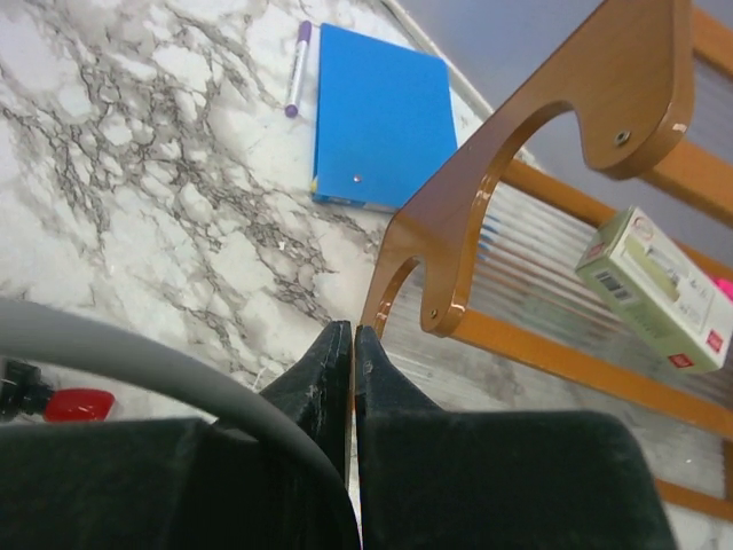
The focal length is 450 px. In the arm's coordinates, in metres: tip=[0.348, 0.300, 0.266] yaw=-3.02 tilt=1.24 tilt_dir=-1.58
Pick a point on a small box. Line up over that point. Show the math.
Small box: pixel (632, 264)
Spot straight below the gripper: (259, 401)
Gap right in the picture ~ 0.214 m
Gap up in the picture ~ 0.076 m
Picture right, in the arm's axes = (cos(yaw), sin(yaw)) = (cos(-3.02), sin(-3.02)) = (-0.993, -0.121)
Picture up, in the arm's axes = (-sin(yaw), cos(yaw)) = (0.121, -0.993)
Move = gap right * picture right + gap up * picture up = 0.214 * (-0.993, -0.121) + 0.076 * (0.121, -0.993) = (-0.203, -0.101) m
Goal = tip + move = (0.348, 0.300) + (-0.203, -0.101) = (0.145, 0.199) m
Length of the move = sqrt((-0.203)**2 + (-0.101)**2) = 0.227 m
Lined up before moving (within 0.02 m)? 0.227 >= 0.02, so no
